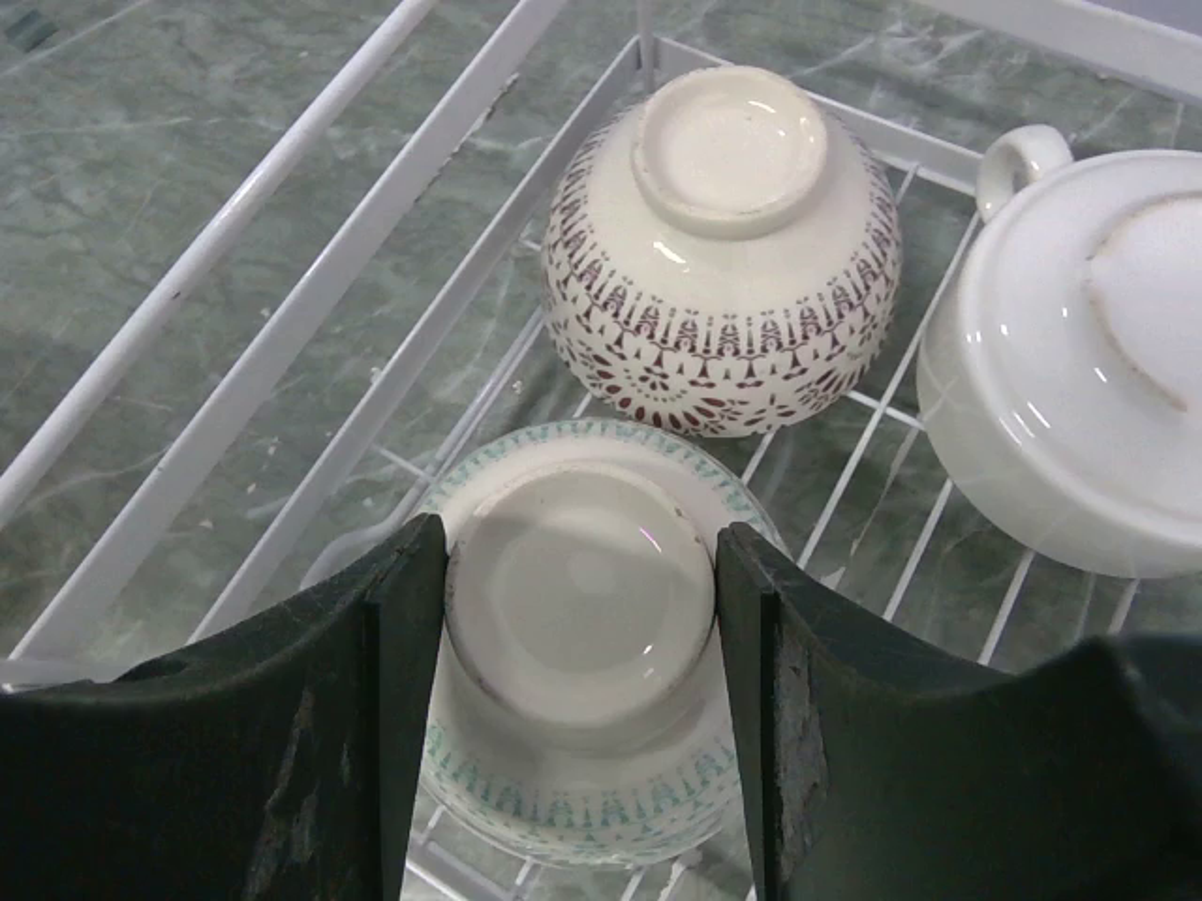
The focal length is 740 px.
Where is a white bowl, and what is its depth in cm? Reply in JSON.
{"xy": [583, 742], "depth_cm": 14.0}
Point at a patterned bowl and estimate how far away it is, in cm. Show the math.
Pixel: (724, 244)
Endpoints: (722, 68), (722, 434)
Span in the image = 434 − 68 = 366 px
Actual span ≈ 9.7 cm
Distance = focal length × actual span ÷ span in the image = 740 × 9.7 ÷ 366 = 19.6 cm
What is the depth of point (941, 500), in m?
0.256
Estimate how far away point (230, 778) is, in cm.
6.0
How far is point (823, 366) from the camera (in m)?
0.202
